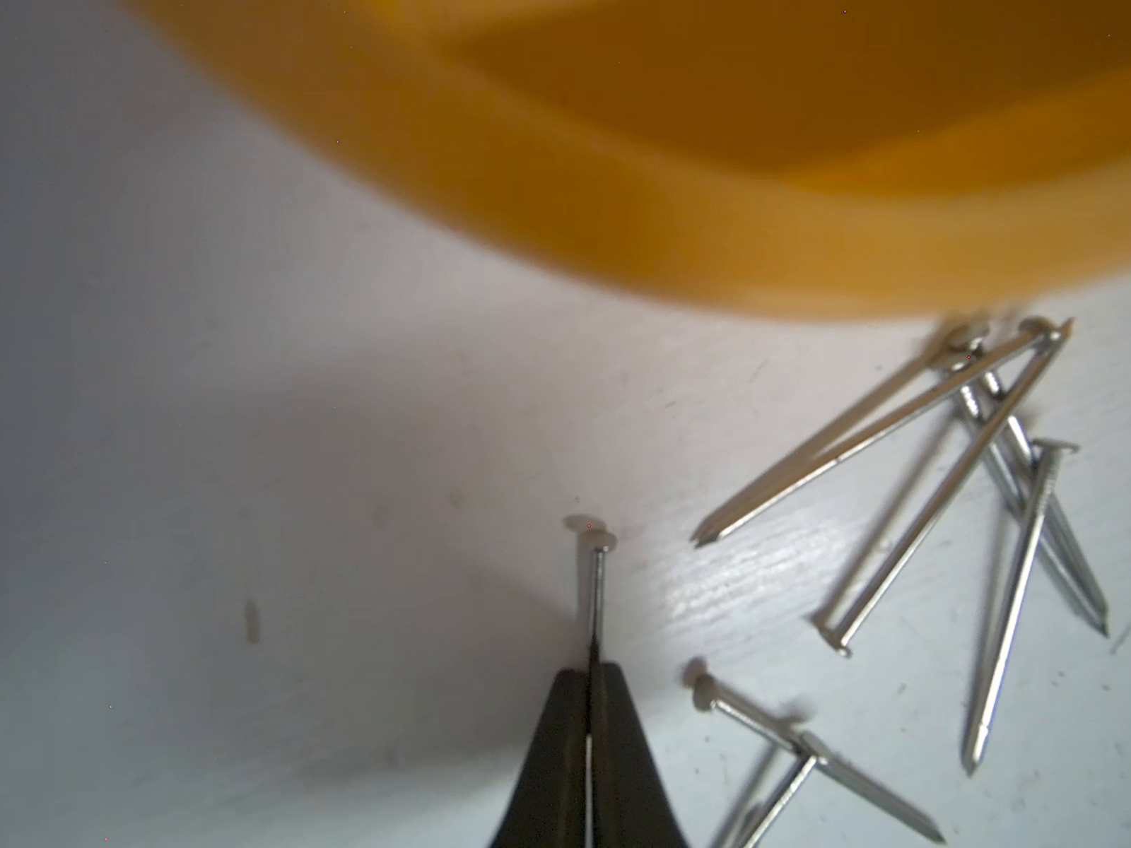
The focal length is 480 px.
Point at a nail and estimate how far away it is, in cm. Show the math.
Location: (1052, 449)
Edge pixels: (963, 751), (1057, 442)
Size in the image = √((1057 - 963)² + (751 - 442)²) = 323 px
True size ≈ 5.8 cm
Depth = focal length · true size / size in the image = 480 · 5.8 / 323 = 8.6 cm
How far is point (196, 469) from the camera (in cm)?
6.9
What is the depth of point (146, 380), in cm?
6.6
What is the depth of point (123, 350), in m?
0.07
